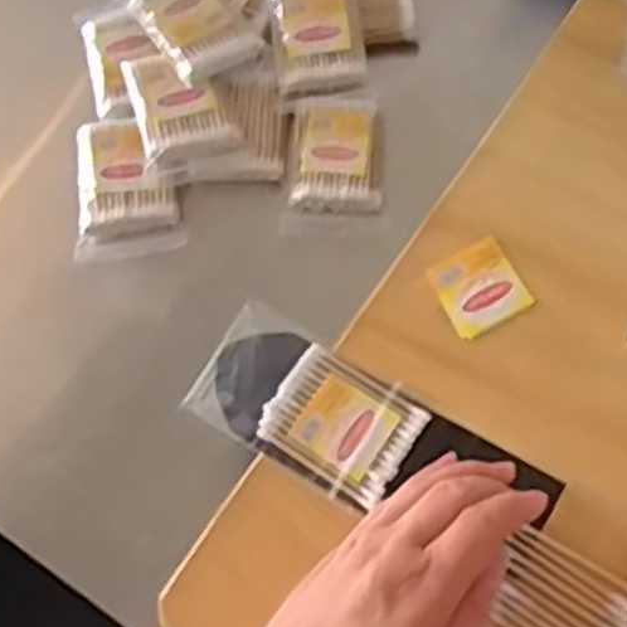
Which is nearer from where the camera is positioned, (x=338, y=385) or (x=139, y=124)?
(x=338, y=385)

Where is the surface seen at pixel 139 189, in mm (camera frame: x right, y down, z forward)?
(-105, -75, 582)

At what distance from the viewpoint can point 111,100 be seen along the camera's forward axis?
608mm

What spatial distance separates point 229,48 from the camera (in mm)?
588

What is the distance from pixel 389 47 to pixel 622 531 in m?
0.332

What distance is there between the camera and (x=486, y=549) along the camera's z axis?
0.411 meters

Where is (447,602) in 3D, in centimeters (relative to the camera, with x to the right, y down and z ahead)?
(5.6, 11.9, 40.6)

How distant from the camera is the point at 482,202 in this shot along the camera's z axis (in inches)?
20.61

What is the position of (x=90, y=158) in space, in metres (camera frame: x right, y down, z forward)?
(-0.138, -0.096, 0.597)

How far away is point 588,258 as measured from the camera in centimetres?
50.7

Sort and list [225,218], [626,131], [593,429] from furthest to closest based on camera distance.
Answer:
[225,218], [626,131], [593,429]

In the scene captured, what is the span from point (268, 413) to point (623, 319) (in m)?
0.189

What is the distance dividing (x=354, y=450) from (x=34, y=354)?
217mm

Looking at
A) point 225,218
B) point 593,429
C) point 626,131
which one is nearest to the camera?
point 593,429

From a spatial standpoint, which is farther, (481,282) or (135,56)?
(135,56)

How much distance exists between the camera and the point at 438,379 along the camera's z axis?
48.9 cm

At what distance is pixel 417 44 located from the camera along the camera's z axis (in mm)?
627

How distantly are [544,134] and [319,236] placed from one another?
14.6 centimetres

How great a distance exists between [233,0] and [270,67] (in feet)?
0.180

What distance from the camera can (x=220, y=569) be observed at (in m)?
0.469

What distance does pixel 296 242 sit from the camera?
1.901ft

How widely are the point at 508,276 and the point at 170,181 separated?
0.213 meters

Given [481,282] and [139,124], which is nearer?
[481,282]
